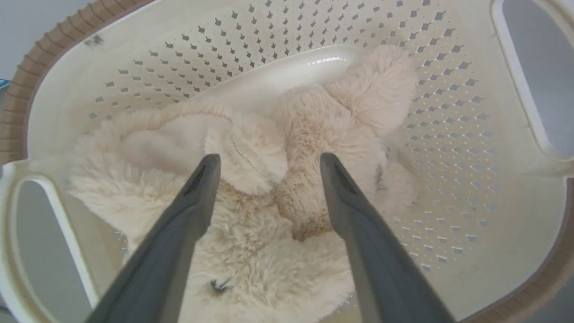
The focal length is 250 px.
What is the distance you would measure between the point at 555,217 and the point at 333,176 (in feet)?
0.484

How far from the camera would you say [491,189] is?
0.597ft

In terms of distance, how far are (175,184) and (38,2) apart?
17.9 centimetres

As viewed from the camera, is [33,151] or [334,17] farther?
[334,17]

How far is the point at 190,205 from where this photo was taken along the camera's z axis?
0.079 m

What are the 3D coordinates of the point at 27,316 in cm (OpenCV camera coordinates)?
(-12.4, 7.5, 11.3)

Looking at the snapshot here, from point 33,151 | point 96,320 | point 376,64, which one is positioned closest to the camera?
point 96,320

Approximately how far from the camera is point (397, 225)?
0.248 metres

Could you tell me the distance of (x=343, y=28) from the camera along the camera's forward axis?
21.8cm

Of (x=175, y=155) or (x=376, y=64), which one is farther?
(x=376, y=64)

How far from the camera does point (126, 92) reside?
0.587 feet

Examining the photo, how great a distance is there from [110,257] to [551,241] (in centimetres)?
27.1

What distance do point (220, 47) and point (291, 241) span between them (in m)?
0.152

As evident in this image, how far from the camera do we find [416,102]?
0.760 feet

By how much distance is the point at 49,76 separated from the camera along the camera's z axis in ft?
0.424

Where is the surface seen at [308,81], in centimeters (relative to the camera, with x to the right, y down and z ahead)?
(2.2, -8.5, 26.5)

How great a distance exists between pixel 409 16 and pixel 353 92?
7.1cm

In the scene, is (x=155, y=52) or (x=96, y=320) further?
(x=155, y=52)

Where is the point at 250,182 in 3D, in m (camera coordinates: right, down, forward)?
(-0.021, 0.012, 0.142)

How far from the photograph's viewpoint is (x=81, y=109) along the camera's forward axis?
0.515 feet

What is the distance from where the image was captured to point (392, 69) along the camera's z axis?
0.191m

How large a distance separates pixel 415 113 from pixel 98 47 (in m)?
0.253

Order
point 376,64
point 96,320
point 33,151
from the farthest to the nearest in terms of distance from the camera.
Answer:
1. point 376,64
2. point 33,151
3. point 96,320
